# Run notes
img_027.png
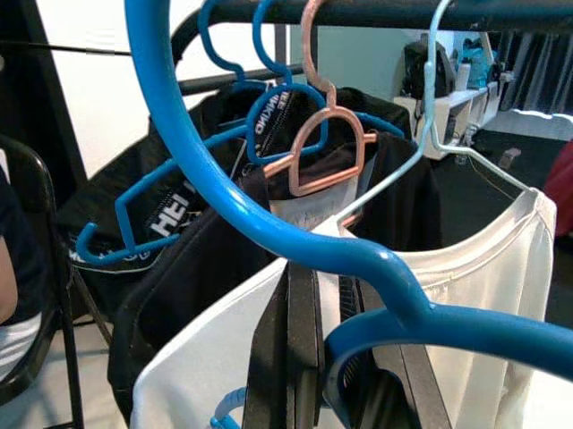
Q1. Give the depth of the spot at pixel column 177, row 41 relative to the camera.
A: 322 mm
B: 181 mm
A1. A: 322 mm

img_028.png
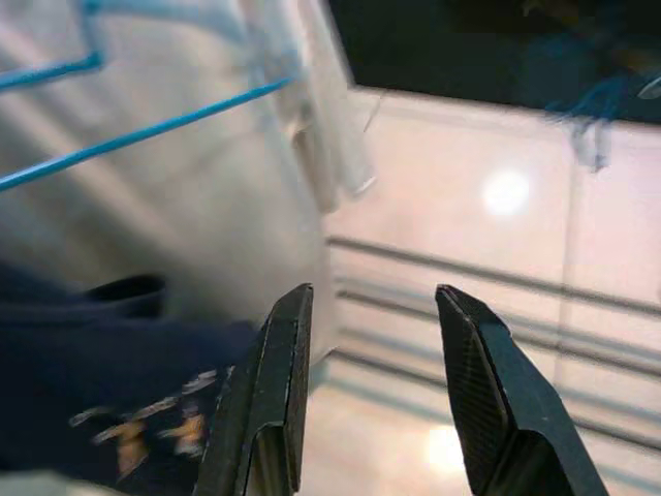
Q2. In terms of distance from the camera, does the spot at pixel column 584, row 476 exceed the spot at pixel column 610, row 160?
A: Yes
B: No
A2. B: No

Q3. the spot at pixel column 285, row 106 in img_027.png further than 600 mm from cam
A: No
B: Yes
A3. A: No

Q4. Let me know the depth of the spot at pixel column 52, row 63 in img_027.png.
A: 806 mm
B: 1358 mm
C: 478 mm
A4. A: 806 mm

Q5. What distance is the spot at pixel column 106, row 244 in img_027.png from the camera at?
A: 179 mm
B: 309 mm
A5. B: 309 mm

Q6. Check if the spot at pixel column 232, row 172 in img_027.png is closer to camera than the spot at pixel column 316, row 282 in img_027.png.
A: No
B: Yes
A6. A: No

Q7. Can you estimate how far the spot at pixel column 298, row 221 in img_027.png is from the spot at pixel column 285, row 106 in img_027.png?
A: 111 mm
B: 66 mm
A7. A: 111 mm

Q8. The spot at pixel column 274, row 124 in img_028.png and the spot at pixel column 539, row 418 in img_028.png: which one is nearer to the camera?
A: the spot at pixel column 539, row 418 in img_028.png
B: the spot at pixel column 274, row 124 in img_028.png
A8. A: the spot at pixel column 539, row 418 in img_028.png

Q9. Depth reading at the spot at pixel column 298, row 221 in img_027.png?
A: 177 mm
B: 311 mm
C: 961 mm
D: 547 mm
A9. B: 311 mm

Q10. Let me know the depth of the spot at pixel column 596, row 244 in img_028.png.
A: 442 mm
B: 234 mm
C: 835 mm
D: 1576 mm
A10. C: 835 mm

